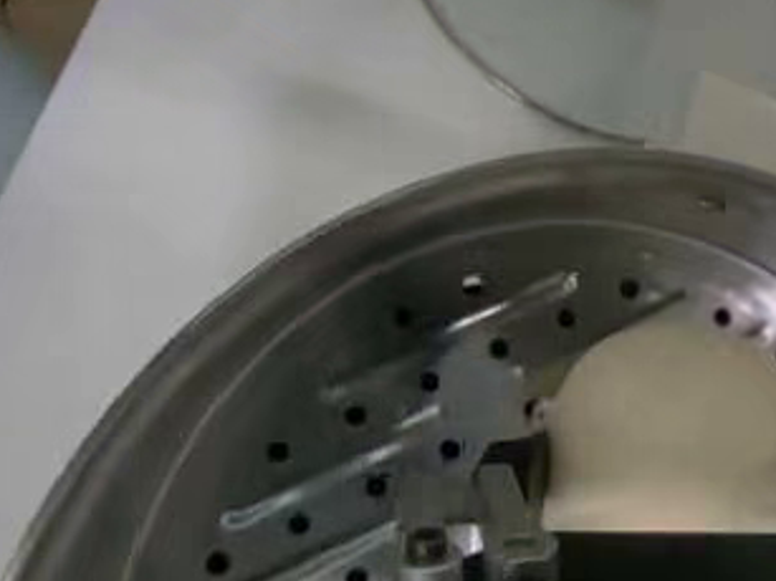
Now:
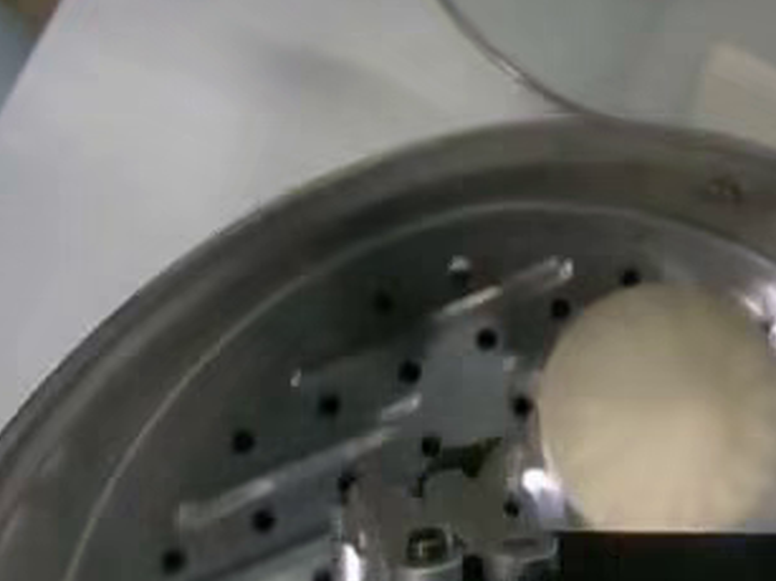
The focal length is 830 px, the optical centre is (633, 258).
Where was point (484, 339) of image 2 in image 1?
[496, 349]
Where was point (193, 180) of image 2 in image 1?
[211, 207]
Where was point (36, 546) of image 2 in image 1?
[105, 558]
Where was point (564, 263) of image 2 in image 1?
[569, 276]
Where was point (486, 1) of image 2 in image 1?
[483, 25]
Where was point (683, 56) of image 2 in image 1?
[673, 71]
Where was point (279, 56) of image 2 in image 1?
[288, 86]
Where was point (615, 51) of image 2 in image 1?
[608, 69]
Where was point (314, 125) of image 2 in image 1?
[324, 150]
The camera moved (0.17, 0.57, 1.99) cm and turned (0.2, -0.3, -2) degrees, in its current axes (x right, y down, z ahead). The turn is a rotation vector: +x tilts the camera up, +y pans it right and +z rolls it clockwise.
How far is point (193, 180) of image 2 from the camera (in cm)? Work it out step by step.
In image 1: (211, 207)
Lens distortion: small
With the camera's turn undone = (211, 207) rotated by (-0.2, 0.3, 2) degrees = (219, 195)
Shift in x = 219 - 193 = 26 px
Pixels from centre = 219 - 633 = -414 px
Depth = (focal length * move right - pixels from centre * move ahead) / shift = (830 * 0.17 - (-414) * 1.99) / 26 = (141.1 - (-823.86)) / 26 = 964.96 / 26 = 37.1 cm
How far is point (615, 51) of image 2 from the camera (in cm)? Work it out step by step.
In image 1: (608, 69)
Lens distortion: small
With the camera's turn undone = (608, 69) rotated by (-0.2, 0.3, 2) degrees = (619, 71)
Shift in y = 71 - 51 = 20 px
Pixels from centre = 71 - 258 = -187 px
Depth = (focal length * move down - pixels from centre * move ahead) / shift = (830 * 0.57 - (-187) * 1.99) / 20 = (473.1 - (-372.13)) / 20 = 845.23 / 20 = 42.3 cm
